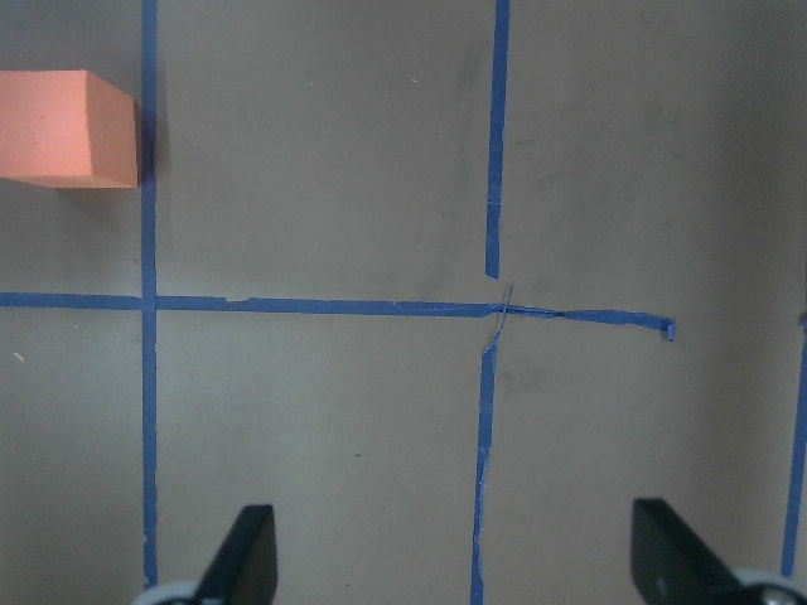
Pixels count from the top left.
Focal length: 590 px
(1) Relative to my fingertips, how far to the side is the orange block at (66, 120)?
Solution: left: 0.216 m
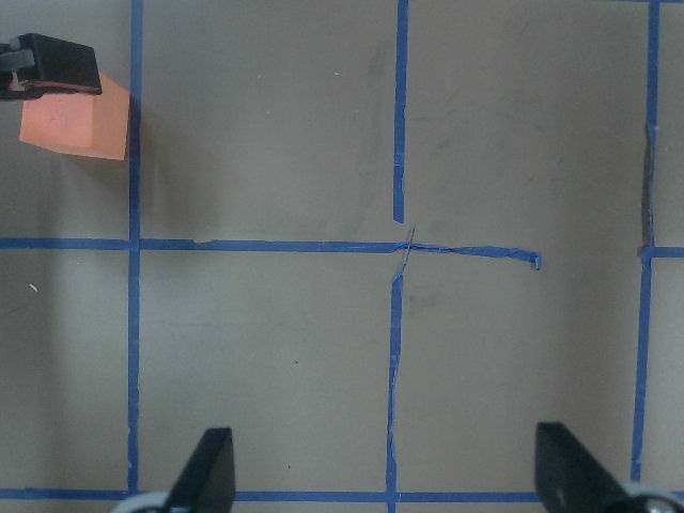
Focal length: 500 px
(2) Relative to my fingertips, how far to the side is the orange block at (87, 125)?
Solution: left: 0.219 m
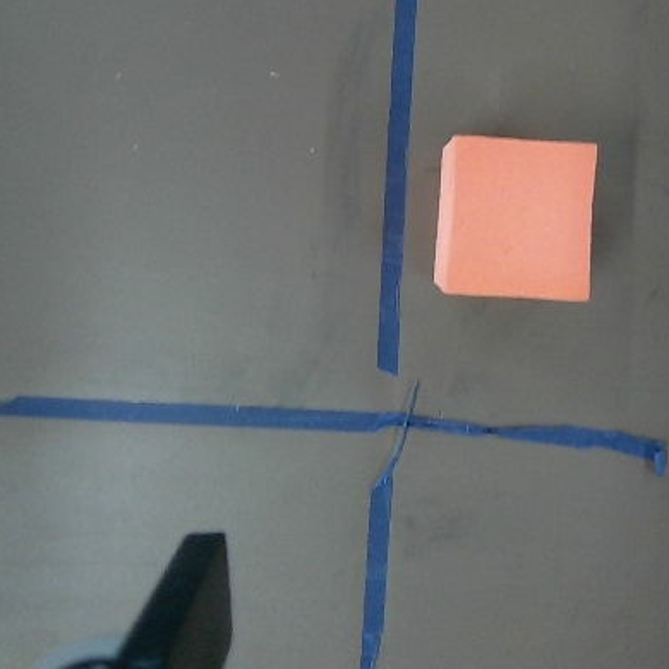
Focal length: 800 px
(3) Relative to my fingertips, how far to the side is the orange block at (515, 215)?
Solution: right: 0.031 m
